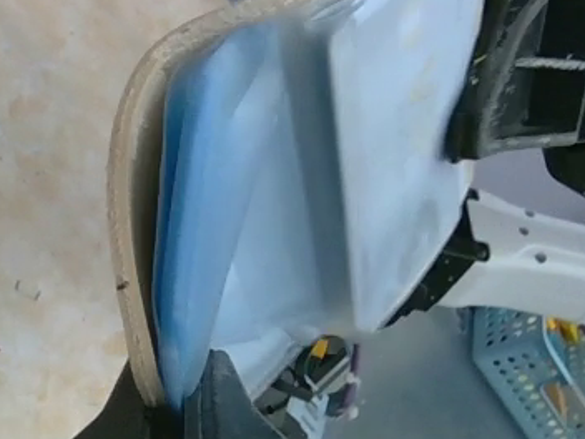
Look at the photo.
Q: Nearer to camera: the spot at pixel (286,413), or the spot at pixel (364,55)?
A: Weighing the spot at pixel (286,413) against the spot at pixel (364,55) for camera distance, the nearer is the spot at pixel (364,55).
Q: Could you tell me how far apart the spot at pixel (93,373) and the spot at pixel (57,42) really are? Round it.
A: As the crow flies, the spot at pixel (93,373) to the spot at pixel (57,42) is 0.22 metres.
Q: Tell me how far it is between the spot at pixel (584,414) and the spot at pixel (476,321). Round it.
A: The Euclidean distance from the spot at pixel (584,414) to the spot at pixel (476,321) measures 0.14 metres.
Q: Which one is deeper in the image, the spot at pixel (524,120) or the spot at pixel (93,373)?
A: Comparing how far the spot at pixel (93,373) and the spot at pixel (524,120) are from the camera, the farther is the spot at pixel (93,373).
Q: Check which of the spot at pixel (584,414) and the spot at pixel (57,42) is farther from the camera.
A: Between the spot at pixel (584,414) and the spot at pixel (57,42), the greater distance from the camera belongs to the spot at pixel (584,414).
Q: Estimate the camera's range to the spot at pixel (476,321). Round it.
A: The spot at pixel (476,321) appears at a camera distance of 0.85 metres.
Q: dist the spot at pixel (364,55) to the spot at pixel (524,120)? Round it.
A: The straight-line distance between the spot at pixel (364,55) and the spot at pixel (524,120) is 0.11 metres.
